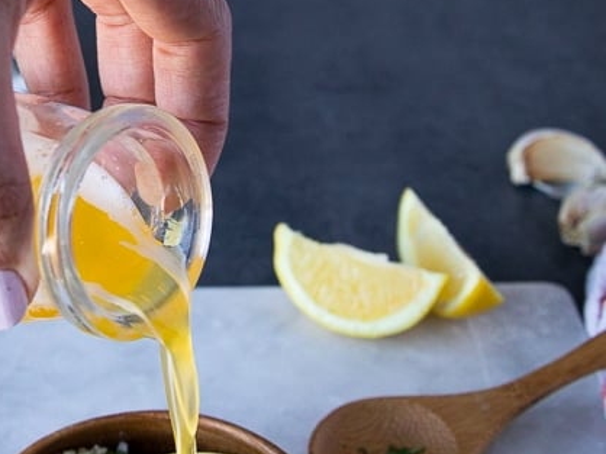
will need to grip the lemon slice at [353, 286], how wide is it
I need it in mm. 32 millimeters
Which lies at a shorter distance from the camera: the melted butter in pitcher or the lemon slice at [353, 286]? The melted butter in pitcher
